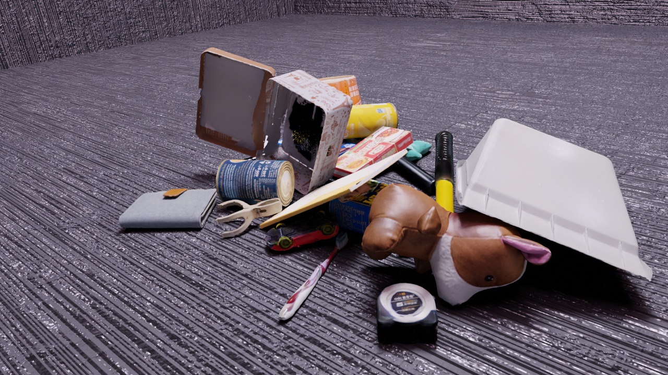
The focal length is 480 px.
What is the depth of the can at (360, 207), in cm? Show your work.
Edge pixels: (371, 179), (347, 230)
Real size parallel to the image plane ~ 8.4 cm
Size in the image = sqrt((371 - 347)**2 + (230 - 179)**2) = 56 px
Depth = focal length * real size / size in the image = 480 * 8.4 / 56 = 72.0 cm
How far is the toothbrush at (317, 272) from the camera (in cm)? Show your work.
Edge pixels: (346, 233), (280, 320)
Real size parallel to the image plane ~ 14.1 cm
Size in the image = sqrt((346 - 280)**2 + (320 - 233)**2) = 109 px
Depth = focal length * real size / size in the image = 480 * 14.1 / 109 = 62.1 cm
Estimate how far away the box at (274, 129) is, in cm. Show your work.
Edge pixels: (198, 76), (338, 153)
Real size parallel to the image plane ~ 27.8 cm
Size in the image = sqrt((338 - 198)**2 + (153 - 76)**2) = 160 px
Depth = focal length * real size / size in the image = 480 * 27.8 / 160 = 83.4 cm
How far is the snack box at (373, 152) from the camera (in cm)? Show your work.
Edge pixels: (334, 168), (410, 132)
Real size parallel to the image plane ~ 15.6 cm
Size in the image = sqrt((410 - 334)**2 + (168 - 132)**2) = 84 px
Depth = focal length * real size / size in the image = 480 * 15.6 / 84 = 89.1 cm
